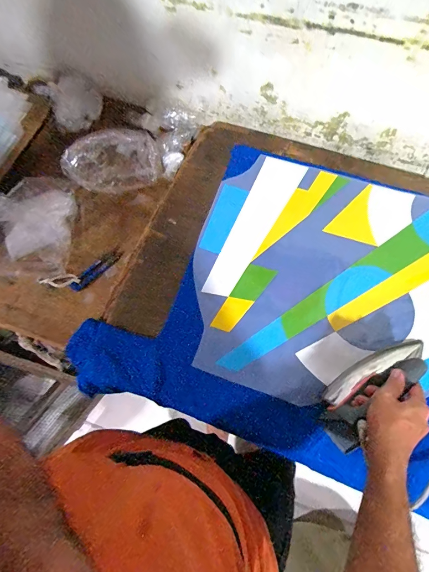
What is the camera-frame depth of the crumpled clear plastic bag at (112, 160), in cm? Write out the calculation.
Edges: (60, 161), (163, 161)
Real size across the line of sight ~ 22.3 cm
Apparent size = 163 - 60 = 103 px
Focal length ~ 320 px
Depth = focal length * real size / apparent size = 320 * 22.3 / 103 = 69.3 cm
